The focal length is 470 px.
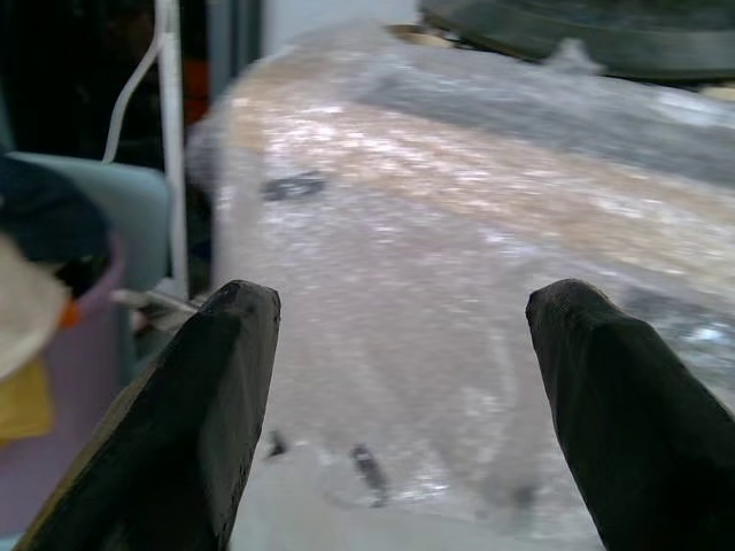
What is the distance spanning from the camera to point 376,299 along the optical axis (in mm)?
338

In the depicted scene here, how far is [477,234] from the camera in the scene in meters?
0.297

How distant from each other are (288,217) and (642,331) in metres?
0.307

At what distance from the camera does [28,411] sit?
1.384ft

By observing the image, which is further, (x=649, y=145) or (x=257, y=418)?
(x=649, y=145)

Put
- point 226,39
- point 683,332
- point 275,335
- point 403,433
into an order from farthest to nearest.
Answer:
point 226,39, point 403,433, point 683,332, point 275,335

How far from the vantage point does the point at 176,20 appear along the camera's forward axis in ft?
3.293

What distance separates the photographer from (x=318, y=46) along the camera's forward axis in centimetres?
39.1

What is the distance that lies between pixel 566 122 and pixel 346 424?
0.276 metres

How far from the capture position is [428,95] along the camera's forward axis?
1.064 ft

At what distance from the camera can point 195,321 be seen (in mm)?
75

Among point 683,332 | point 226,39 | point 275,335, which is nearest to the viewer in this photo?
point 275,335

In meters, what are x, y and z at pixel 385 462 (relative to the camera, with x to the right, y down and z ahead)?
(0.015, 0.154, 0.366)

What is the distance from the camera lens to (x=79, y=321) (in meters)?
0.467

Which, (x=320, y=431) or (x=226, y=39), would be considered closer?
(x=320, y=431)

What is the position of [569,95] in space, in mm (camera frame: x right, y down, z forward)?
(137, -115, 313)

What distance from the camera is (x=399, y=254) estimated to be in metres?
0.322

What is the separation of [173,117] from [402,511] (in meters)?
1.045

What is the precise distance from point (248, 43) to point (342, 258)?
27.94 inches

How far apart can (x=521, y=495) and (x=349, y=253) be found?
0.209 metres

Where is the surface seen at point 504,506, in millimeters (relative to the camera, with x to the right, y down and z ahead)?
(99, 172, 331)

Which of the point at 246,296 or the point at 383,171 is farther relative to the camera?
the point at 383,171

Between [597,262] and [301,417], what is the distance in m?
0.264
